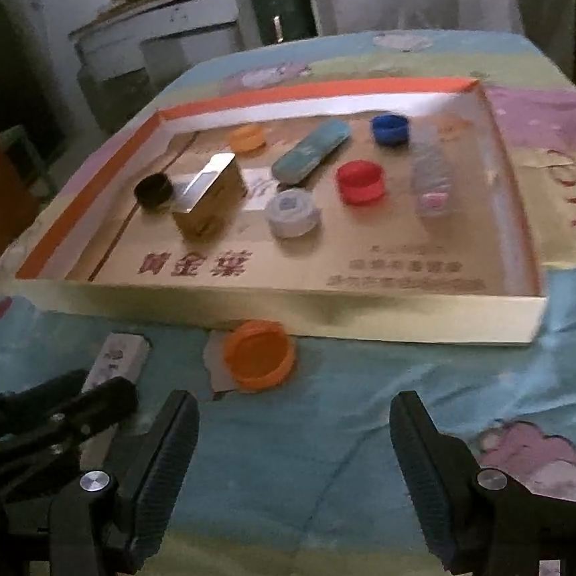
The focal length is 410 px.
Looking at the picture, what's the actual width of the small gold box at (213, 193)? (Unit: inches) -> roughly 1.3 in
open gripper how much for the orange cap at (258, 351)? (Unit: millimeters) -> roughly 30 mm
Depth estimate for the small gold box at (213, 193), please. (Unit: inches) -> roughly 10.3 in
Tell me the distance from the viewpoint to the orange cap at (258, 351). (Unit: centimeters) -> roughly 17.9 cm
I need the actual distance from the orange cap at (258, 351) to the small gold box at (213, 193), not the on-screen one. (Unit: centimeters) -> roughly 12.8 cm
